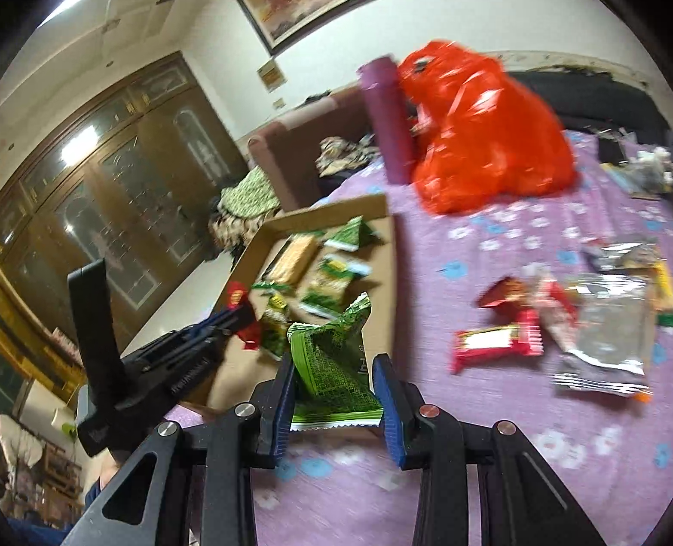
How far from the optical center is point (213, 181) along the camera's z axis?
9.390 feet

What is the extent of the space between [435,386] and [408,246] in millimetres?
174

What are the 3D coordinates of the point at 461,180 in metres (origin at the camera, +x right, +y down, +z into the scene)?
(0.156, -0.118, 0.291)

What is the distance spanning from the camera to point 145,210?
2291 millimetres

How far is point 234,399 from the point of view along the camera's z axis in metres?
0.225

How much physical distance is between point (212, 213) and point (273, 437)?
8.398 ft

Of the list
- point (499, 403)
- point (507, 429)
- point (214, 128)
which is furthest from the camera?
point (214, 128)

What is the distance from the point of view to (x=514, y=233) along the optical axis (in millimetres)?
243

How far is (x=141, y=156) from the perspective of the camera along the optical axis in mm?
2107

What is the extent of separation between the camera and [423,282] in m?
0.253

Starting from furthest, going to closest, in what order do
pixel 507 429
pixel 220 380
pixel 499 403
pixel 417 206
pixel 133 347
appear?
1. pixel 133 347
2. pixel 417 206
3. pixel 220 380
4. pixel 499 403
5. pixel 507 429

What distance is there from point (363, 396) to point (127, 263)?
3.115 metres

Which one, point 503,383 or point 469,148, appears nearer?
point 503,383

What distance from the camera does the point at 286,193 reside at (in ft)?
4.618

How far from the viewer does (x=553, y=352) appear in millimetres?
143

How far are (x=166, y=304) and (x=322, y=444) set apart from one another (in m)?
3.018

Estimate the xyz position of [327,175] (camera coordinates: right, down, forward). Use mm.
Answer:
(-47, -531, 1372)

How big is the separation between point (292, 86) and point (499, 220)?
94.79 inches

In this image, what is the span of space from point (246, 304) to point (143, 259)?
296.0 centimetres

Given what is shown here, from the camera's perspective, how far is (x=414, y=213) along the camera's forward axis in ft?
1.134

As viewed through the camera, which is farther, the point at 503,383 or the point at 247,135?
the point at 247,135

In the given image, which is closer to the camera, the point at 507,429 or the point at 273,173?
the point at 507,429

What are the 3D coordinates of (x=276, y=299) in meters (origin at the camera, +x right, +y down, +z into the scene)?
(-0.060, 0.027, 0.262)
